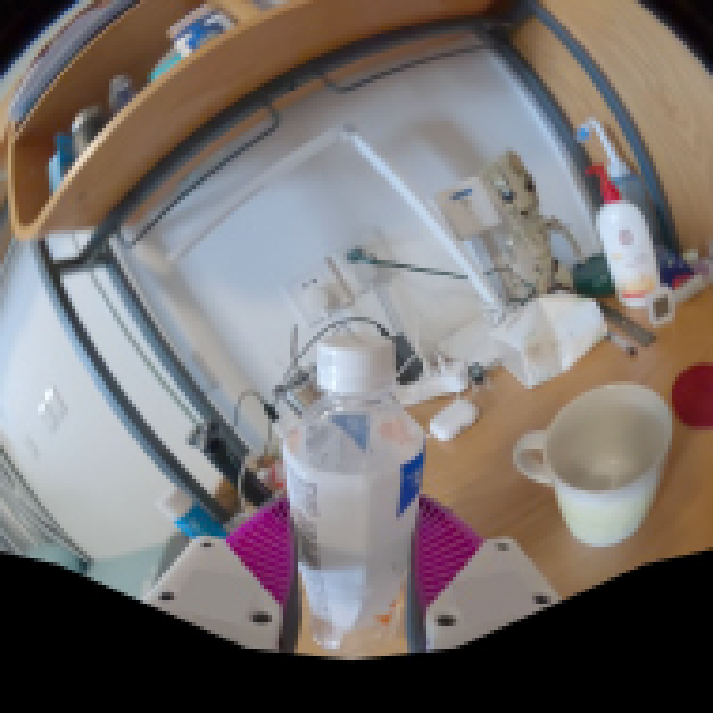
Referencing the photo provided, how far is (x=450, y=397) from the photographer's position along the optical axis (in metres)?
0.479

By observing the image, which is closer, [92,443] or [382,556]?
[382,556]

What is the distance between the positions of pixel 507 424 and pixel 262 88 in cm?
56.8

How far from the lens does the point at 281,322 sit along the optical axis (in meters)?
0.598

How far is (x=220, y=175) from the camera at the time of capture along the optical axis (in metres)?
0.508

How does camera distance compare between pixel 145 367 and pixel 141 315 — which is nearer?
pixel 141 315

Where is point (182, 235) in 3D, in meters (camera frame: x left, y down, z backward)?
(0.333, -0.234, -0.540)

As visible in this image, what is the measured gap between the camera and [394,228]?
0.550 meters

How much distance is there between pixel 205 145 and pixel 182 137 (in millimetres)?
41

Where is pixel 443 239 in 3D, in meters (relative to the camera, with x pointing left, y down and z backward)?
(-0.140, -0.189, -0.496)

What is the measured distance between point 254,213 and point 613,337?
610mm

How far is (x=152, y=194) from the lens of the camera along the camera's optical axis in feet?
1.371

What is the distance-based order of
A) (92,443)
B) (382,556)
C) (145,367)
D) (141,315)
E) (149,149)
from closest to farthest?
(382,556)
(149,149)
(141,315)
(145,367)
(92,443)

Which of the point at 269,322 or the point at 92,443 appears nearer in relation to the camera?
the point at 269,322

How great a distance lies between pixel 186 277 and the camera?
0.567 metres

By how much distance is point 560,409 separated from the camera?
32.2 centimetres

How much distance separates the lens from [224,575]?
0.074 m

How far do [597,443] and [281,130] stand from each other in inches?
25.56

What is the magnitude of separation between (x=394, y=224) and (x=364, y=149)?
0.151m

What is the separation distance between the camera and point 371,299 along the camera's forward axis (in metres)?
0.588

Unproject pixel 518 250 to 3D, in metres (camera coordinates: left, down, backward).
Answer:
(-0.259, -0.169, -0.462)

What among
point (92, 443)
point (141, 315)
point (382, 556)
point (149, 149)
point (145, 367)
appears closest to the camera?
point (382, 556)

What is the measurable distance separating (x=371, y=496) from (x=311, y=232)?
0.533 m
